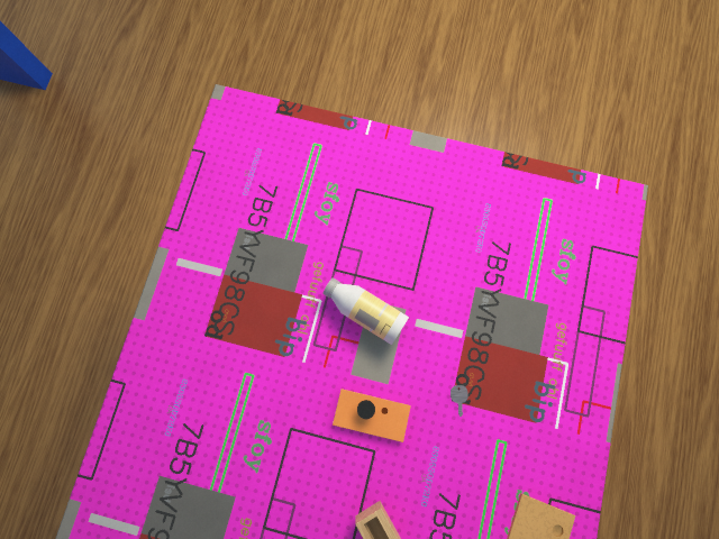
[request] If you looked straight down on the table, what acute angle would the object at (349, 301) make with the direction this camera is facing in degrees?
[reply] 57
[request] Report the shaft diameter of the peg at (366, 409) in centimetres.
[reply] 2.7
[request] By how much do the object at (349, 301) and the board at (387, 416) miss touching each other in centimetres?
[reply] 8.2
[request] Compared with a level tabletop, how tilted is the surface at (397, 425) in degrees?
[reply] 0
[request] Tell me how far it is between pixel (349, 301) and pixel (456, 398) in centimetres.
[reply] 22.2
